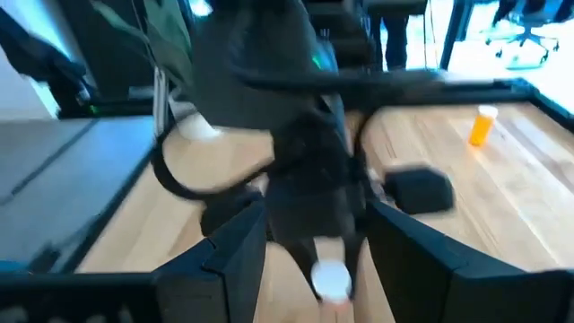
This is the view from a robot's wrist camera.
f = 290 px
what depth is the white cap @ (329, 273) at
=> Seen from the camera, the white cap @ (329, 273) lies at a depth of 20.7 cm.
What planar move lines the claw up with the white cap @ (329, 273), no forward motion?
=> Relative to where the gripper currently aims, the white cap @ (329, 273) lies 1.5 cm right and 9.1 cm down.
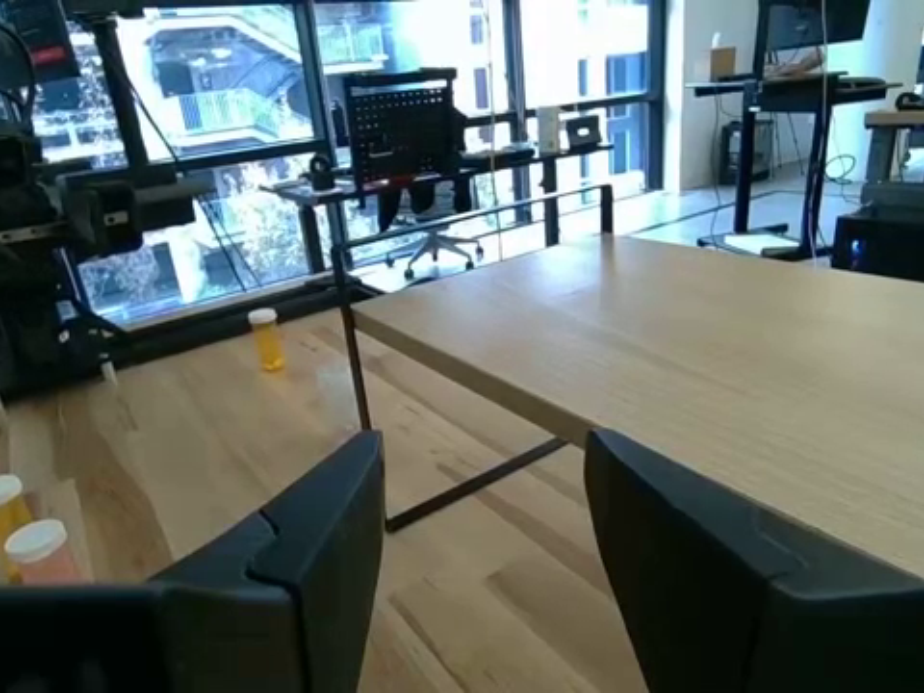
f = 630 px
what depth is the small pink-bodied bottle @ (35, 547) at
=> Seen from the camera, the small pink-bodied bottle @ (35, 547) lies at a depth of 30.4 cm.
What planar move lines the claw up with the small pink-bodied bottle @ (35, 547), no forward motion?
=> Relative to where the gripper currently aims, the small pink-bodied bottle @ (35, 547) lies 20.8 cm left and 14.4 cm down.
